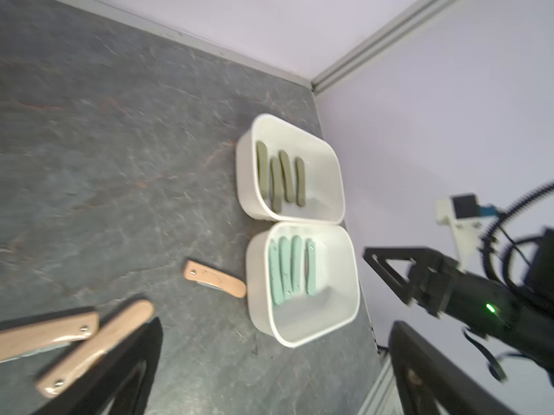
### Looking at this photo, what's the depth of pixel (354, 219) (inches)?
26.4 inches.

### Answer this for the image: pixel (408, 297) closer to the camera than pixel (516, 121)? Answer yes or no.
yes

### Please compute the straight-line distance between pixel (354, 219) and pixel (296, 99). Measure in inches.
About 13.5 inches apart.

